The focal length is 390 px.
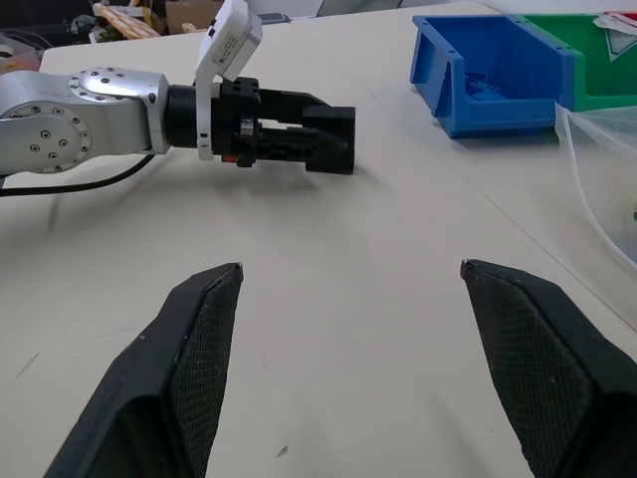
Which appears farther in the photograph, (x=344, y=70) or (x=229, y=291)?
(x=344, y=70)

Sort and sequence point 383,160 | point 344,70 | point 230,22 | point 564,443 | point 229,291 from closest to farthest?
point 564,443
point 229,291
point 230,22
point 383,160
point 344,70

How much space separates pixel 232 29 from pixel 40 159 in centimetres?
15.9

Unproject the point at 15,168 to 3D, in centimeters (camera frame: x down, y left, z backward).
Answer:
(-4.7, 20.5, -26.7)

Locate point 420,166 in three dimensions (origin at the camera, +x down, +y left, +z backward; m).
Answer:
(-0.064, -0.095, -0.355)

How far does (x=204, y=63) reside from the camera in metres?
0.265

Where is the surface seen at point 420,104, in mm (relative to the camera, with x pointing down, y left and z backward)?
(-153, -121, -448)

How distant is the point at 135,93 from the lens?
0.905 ft

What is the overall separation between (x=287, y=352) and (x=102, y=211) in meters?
0.190

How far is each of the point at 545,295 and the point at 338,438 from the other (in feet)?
0.464

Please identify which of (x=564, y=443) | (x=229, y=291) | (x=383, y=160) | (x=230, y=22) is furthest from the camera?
(x=383, y=160)

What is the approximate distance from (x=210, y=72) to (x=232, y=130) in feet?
0.141

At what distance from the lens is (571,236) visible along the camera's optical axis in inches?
11.36

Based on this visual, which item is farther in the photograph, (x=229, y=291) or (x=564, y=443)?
(x=229, y=291)

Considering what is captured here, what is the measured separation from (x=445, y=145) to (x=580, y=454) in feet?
1.167

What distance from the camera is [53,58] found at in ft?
1.822

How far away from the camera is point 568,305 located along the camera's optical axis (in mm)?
72

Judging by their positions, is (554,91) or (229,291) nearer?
(229,291)

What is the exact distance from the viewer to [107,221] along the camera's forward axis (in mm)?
294

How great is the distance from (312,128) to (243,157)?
58 mm

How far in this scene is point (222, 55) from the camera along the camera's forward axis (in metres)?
0.262

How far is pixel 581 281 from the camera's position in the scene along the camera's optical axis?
257 mm

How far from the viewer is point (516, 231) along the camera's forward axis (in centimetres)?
29.4
